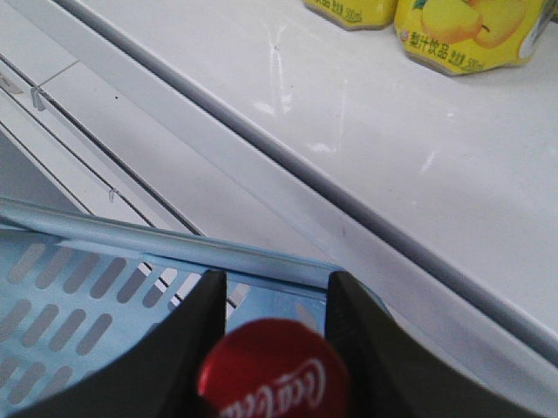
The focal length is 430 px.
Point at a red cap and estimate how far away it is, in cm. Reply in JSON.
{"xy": [275, 374], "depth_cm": 7.6}
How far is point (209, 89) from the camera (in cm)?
22.6
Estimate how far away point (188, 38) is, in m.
0.25
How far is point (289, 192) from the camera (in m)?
0.21
